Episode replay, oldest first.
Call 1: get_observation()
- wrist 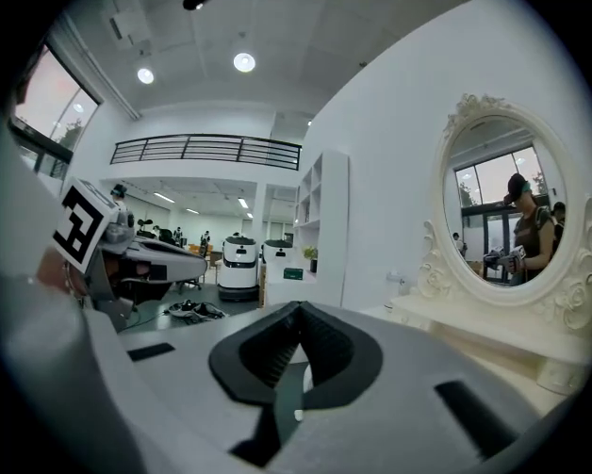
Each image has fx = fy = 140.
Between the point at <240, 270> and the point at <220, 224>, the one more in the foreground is the point at <240, 270>.
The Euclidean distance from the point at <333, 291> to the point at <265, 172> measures 307 centimetres.
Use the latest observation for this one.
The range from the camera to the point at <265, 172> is 318 centimetres.
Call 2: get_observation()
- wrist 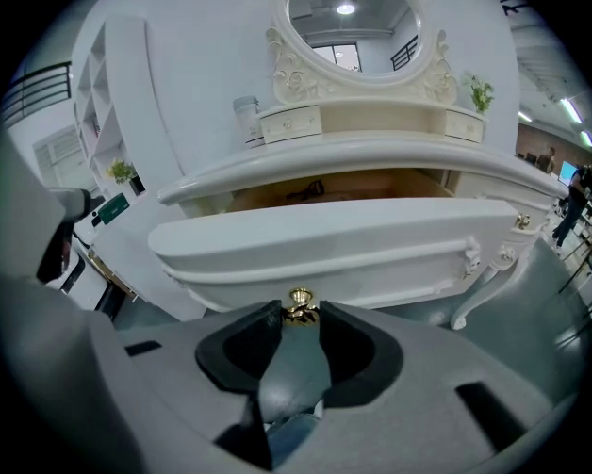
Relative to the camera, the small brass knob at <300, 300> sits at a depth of 11 centimetres.
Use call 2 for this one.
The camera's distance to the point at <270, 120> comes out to 32 centimetres.
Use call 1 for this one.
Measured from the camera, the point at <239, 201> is 448 centimetres away.
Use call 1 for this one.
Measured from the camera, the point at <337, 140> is 139 centimetres away.
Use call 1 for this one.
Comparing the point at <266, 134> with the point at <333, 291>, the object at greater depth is the point at <266, 134>.
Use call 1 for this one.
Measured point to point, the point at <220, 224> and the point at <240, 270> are 402 centimetres apart.
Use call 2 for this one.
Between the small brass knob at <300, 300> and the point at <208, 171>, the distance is 17 centimetres.
